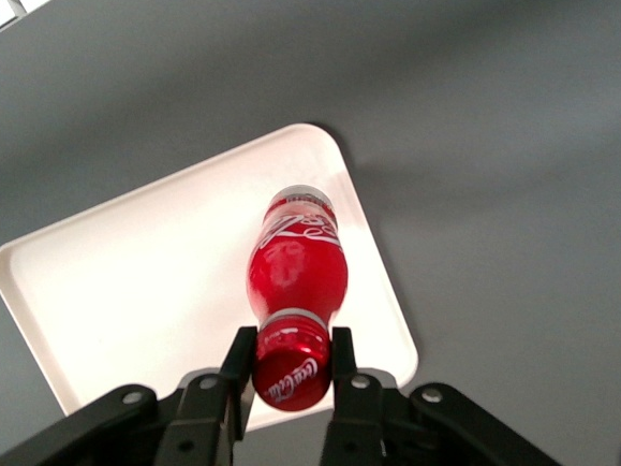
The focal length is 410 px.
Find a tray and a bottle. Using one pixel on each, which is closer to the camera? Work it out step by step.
Tray: pixel (124, 293), depth ≈ 40.6 cm
Bottle: pixel (296, 286), depth ≈ 17.3 cm
Compare the depths: 17.3 < 40.6
Closer to the camera: bottle
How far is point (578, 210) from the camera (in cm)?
35.7
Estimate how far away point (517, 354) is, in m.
0.387
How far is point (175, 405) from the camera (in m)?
0.105
